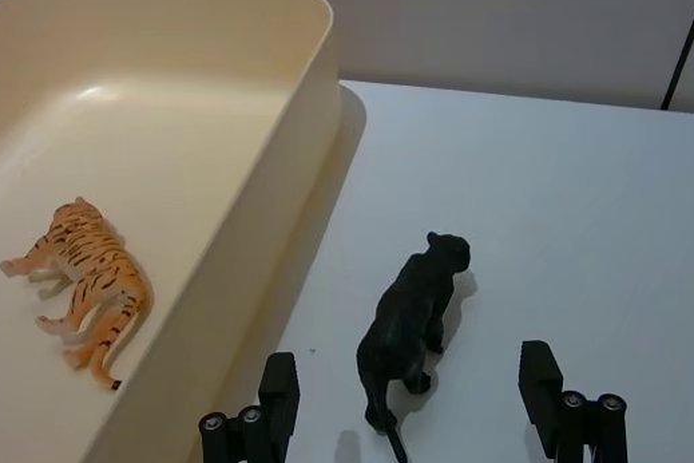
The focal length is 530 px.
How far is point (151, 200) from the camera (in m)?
0.326
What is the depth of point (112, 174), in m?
0.344
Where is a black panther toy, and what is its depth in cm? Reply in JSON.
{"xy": [412, 313], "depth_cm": 21.1}
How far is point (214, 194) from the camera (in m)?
0.324
